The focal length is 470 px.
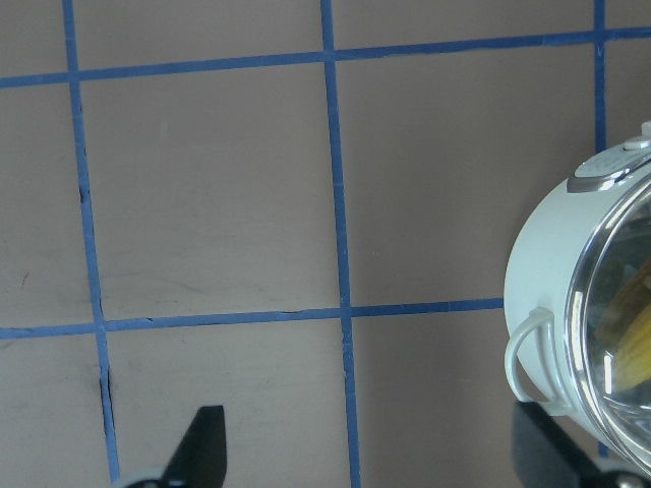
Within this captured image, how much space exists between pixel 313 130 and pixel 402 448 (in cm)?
31.9

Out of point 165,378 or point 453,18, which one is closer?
point 453,18

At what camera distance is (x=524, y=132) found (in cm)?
43.1

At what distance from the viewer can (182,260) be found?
45.2 cm

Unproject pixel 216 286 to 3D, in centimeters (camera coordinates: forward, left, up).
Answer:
(45.3, 11.0, -4.2)

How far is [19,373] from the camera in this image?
467mm

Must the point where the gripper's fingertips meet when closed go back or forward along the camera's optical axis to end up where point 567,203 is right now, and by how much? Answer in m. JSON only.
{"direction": "forward", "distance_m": 0.194}

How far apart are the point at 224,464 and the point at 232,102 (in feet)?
1.177

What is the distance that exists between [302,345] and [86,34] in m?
0.356

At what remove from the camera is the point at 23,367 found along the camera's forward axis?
0.466 metres

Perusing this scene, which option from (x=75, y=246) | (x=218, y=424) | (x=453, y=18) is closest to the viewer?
(x=218, y=424)

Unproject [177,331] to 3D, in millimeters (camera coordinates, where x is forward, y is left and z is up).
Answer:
(458, 148, -87)

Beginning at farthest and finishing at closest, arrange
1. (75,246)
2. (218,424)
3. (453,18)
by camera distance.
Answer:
(75,246) → (453,18) → (218,424)

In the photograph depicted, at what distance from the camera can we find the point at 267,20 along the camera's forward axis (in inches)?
16.92

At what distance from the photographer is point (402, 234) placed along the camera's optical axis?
0.443m

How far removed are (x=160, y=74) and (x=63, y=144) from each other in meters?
0.115

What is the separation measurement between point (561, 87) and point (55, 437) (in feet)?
1.951

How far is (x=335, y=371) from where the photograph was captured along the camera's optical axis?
0.456m

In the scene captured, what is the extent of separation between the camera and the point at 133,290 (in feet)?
1.496

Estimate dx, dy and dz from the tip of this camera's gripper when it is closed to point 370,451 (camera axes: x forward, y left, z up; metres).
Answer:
(0.302, -0.028, -0.147)

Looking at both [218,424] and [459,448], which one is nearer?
[218,424]

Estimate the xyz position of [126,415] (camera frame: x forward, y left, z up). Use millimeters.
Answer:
(467, 202, -172)

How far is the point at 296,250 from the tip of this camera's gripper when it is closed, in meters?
0.295

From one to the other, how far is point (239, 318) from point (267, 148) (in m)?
0.164

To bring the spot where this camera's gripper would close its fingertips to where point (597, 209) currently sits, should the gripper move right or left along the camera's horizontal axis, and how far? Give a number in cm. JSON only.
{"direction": "right", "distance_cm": 16.7}

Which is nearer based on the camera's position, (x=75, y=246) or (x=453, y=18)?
(x=453, y=18)

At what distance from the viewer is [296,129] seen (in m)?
0.438
